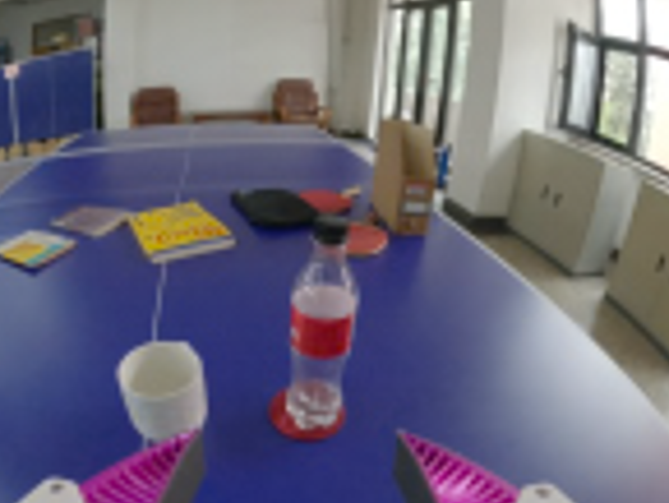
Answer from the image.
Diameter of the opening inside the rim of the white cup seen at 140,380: 8.2 centimetres
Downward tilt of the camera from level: 25°
